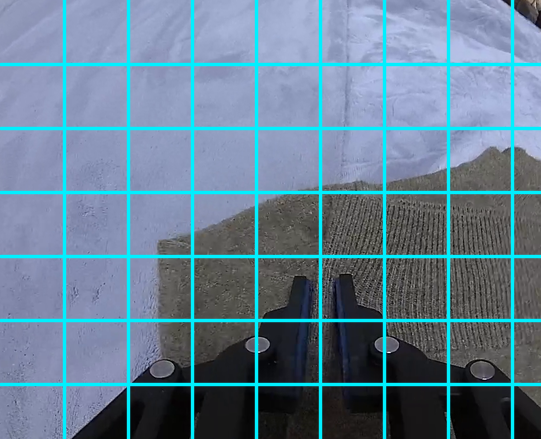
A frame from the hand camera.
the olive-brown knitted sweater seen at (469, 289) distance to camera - 11.1cm
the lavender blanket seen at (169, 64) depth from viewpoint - 18.7cm
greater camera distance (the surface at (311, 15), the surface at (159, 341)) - the surface at (311, 15)
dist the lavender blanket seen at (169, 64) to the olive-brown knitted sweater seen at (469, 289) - 22.2cm
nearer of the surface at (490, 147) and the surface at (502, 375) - the surface at (502, 375)
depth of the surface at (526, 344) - 9.5cm
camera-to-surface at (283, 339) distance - 8.6cm
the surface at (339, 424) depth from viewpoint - 9.3cm
